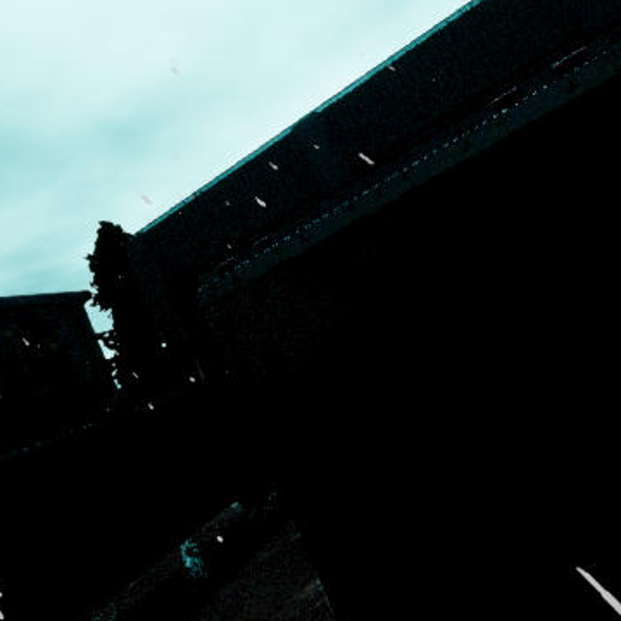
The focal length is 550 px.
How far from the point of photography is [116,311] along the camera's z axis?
22.7 m

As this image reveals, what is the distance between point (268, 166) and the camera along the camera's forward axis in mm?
18451

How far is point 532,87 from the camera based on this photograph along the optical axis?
240 centimetres

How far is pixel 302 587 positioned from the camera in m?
8.32

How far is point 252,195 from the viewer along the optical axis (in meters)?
18.7

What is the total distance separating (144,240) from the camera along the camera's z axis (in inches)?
803
